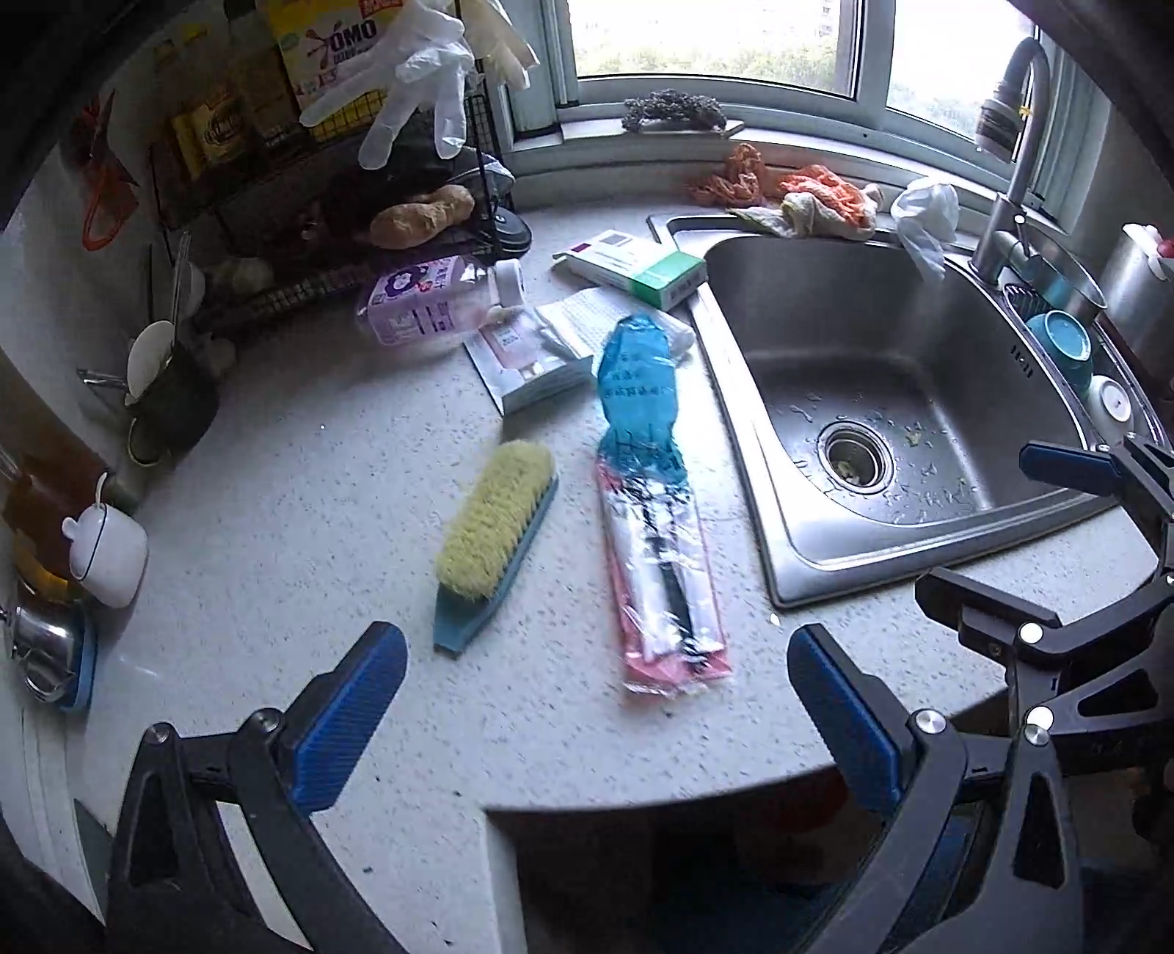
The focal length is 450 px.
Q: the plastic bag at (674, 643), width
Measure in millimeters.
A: 47 millimeters
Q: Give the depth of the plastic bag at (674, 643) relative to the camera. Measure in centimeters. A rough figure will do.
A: 19 centimeters
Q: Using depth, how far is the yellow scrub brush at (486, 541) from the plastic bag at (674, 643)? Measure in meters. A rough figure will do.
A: 0.10 meters
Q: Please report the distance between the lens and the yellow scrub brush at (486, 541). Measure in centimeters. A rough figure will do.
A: 21 centimeters
